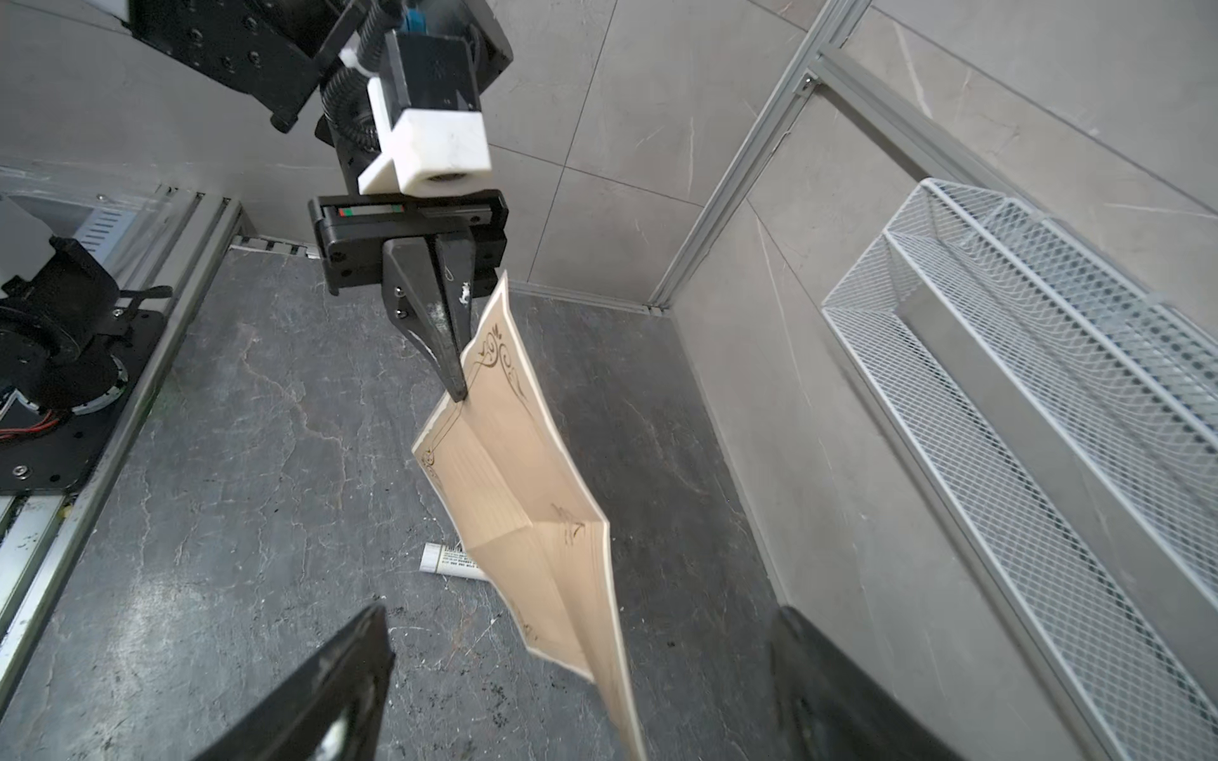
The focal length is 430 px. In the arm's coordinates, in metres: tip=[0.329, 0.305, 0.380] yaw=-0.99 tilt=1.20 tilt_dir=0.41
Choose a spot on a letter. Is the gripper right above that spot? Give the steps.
Letter: at (521, 474)
Going straight down, the gripper lands at: (405, 727)
Gap right in the image ≈ 0.004 m
Gap up in the image ≈ 0.072 m
Image right, in the arm's axes = (cos(yaw), sin(yaw)) = (cos(-0.99), sin(-0.99)) = (0.549, -0.836)
Image up, in the arm's axes = (-sin(yaw), cos(yaw)) = (0.836, 0.549)
Move = gap right * image right + gap up * image up = 0.004 * (0.549, -0.836) + 0.072 * (0.836, 0.549) = (0.062, 0.036) m
Target = tip + move = (0.329, 0.305) + (0.062, 0.036) = (0.391, 0.341) m
Length of the move = sqrt(0.062^2 + 0.036^2) = 0.072 m
Lined up (within 0.02 m)? 0.072 >= 0.02, so no
